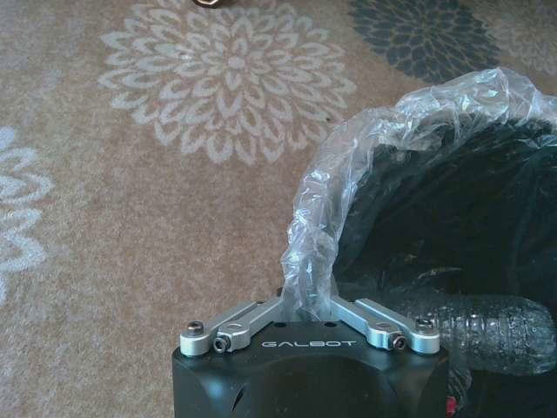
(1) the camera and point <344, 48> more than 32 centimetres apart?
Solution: Yes.
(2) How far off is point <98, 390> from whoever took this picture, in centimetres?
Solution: 37.0 centimetres.
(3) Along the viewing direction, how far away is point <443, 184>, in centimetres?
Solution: 22.0 centimetres.
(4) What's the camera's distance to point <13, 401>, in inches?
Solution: 13.8 inches.
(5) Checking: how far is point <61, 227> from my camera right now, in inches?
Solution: 17.2 inches.
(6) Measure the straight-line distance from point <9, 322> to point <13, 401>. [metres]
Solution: 0.083 metres.
